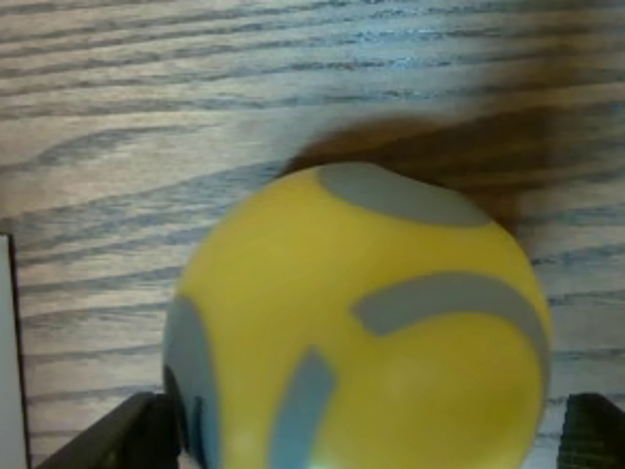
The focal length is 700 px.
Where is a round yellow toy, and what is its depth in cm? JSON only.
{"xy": [355, 340], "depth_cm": 8.8}
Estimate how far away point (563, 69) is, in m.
0.122
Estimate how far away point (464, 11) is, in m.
0.123
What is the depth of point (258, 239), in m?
0.099
